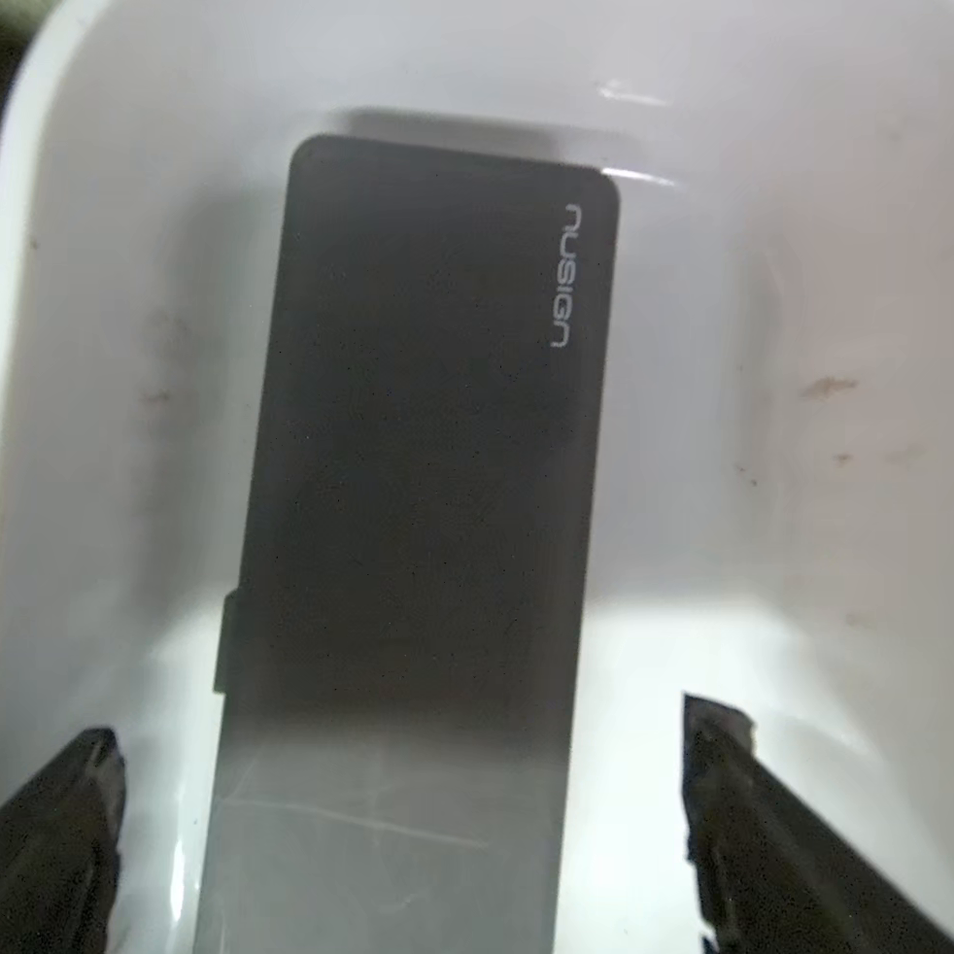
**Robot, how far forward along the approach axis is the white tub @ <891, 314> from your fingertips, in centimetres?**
6 centimetres more.

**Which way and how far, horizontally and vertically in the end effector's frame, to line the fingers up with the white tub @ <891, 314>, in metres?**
You'd move 0.09 metres to the right and 0.05 metres up.

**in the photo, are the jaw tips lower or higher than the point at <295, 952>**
In the photo, the jaw tips appear higher than the point at <295, 952>.

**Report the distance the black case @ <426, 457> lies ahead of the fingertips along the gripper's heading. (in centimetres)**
5 centimetres or so.

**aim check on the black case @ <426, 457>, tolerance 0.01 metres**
No.

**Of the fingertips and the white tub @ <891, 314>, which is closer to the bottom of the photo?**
The fingertips are nearer the bottom of the photo than the white tub @ <891, 314>.

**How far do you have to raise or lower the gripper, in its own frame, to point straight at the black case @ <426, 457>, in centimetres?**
You'd move 2 centimetres up.

